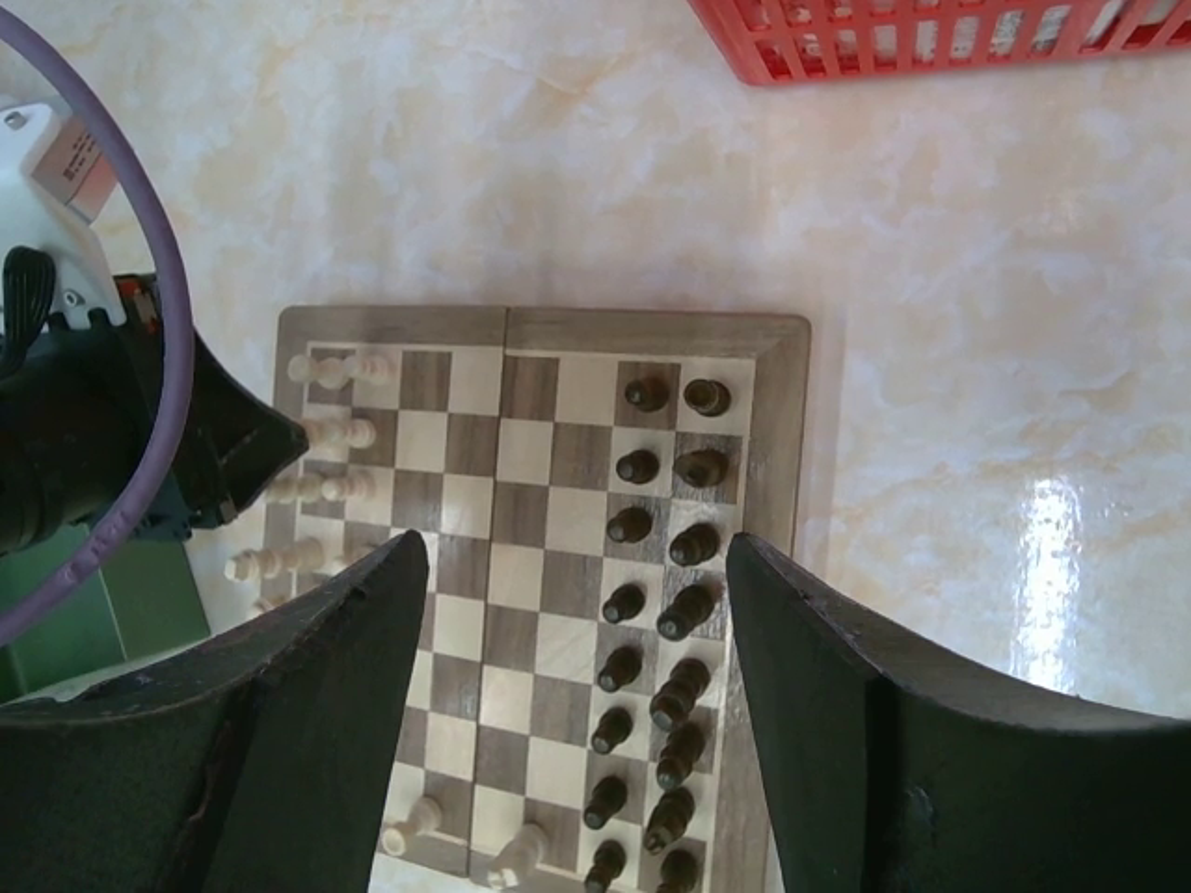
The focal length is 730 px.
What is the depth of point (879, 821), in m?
0.074
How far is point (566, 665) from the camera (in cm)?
34.8
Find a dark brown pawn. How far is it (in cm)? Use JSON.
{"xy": [672, 706], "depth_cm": 28.8}
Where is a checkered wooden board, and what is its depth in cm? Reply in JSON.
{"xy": [507, 423], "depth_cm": 35.8}
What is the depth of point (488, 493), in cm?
36.2
